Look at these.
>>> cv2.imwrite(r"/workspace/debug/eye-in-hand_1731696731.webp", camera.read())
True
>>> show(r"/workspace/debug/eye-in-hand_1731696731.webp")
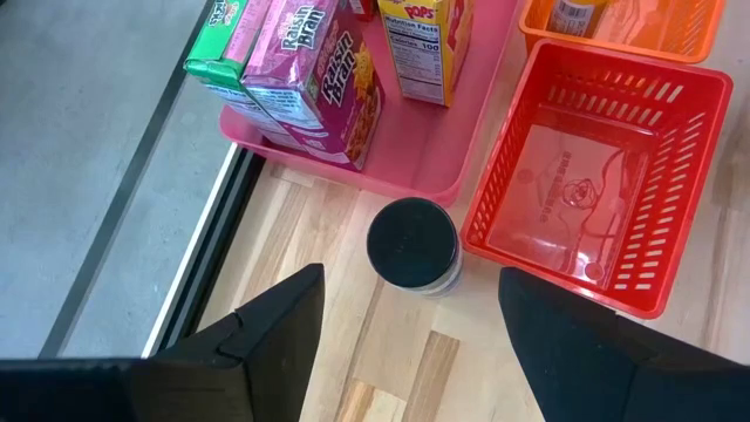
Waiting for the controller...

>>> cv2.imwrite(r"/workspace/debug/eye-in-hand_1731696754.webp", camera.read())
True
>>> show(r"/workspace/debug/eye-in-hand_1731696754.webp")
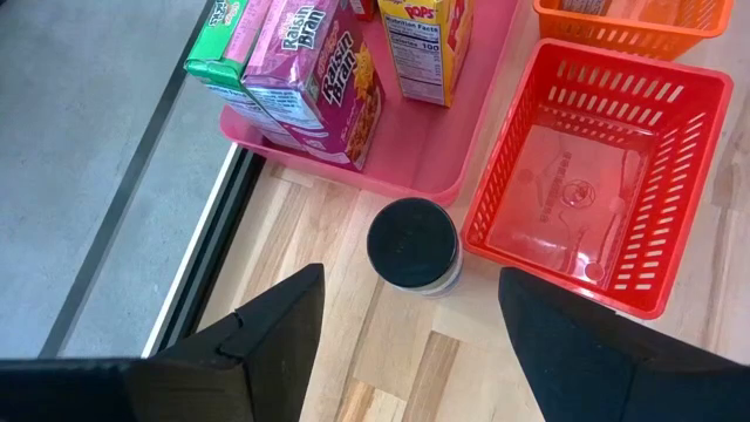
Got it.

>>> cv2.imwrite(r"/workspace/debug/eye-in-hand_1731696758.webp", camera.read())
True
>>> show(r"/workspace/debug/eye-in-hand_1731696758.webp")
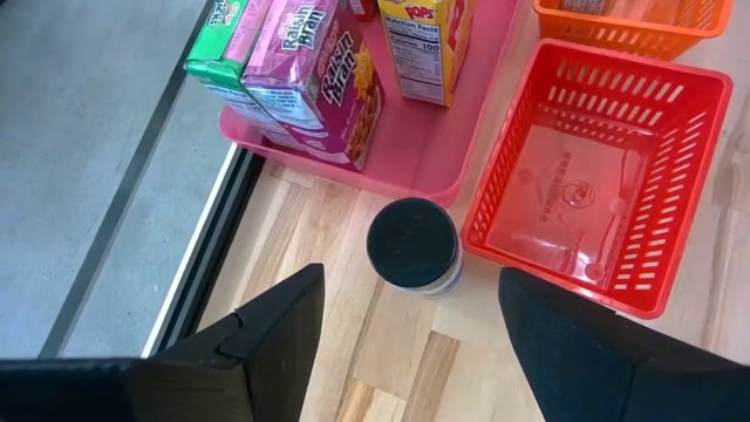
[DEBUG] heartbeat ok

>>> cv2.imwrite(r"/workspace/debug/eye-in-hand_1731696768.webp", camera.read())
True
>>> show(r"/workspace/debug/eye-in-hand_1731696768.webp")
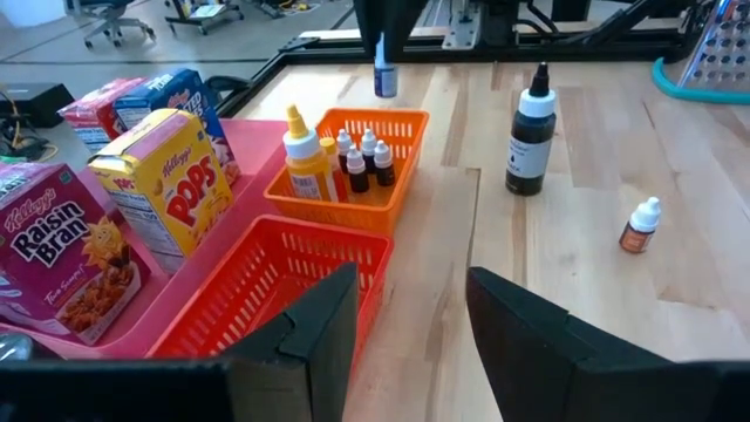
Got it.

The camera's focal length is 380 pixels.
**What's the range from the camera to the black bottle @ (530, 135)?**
Roughly 32.1 centimeters from the viewpoint.

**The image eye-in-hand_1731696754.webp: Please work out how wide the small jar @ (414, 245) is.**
Probably around 4.5 centimeters.

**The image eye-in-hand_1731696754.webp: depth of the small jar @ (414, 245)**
Somewhere near 18.2 centimeters.

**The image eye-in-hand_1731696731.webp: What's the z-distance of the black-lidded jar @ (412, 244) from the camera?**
Depth: 18.2 centimeters.

